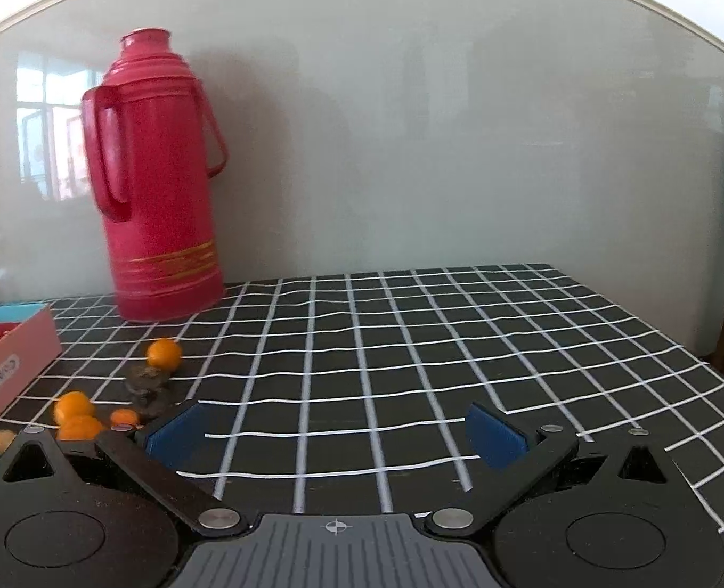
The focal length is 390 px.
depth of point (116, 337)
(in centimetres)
I'd estimate 39.4 centimetres.

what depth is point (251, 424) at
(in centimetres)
Maybe 26.3 centimetres.

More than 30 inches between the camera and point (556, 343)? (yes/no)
No.

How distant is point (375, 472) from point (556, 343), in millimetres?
They're about 239 millimetres apart.

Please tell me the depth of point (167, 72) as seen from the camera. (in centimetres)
About 36.6 centimetres from the camera.

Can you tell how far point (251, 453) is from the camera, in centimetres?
Approximately 23.3 centimetres.

